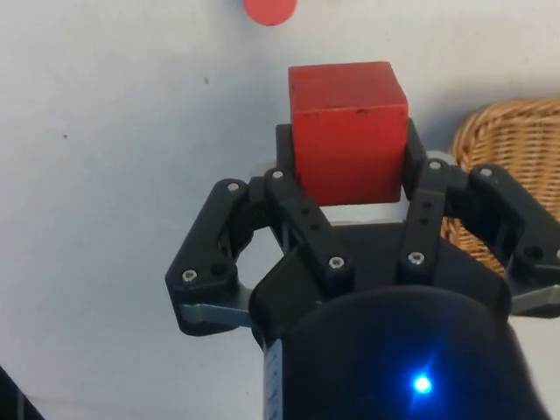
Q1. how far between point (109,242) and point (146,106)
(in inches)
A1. 5.3 inches

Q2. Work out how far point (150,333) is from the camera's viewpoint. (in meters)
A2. 0.529 meters

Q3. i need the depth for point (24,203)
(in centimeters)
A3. 42.9 centimeters

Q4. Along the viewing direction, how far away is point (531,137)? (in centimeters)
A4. 39.7 centimeters

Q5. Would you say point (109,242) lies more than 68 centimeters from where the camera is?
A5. no

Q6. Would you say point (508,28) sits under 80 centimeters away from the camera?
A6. yes

